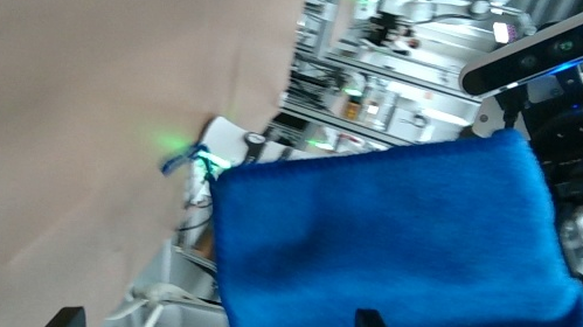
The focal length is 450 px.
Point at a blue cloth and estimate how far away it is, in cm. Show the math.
Pixel: (428, 235)
Edge pixels: (224, 302), (581, 284)
Apparent size = √((581 − 224)² + (302 − 284)²) = 357 px
Actual size ≈ 13.3 cm
Distance = focal length × actual size ÷ apparent size = 450 × 13.3 ÷ 357 = 16.8 cm
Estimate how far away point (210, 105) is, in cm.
106.7
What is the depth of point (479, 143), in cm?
17.9
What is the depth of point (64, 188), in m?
0.64
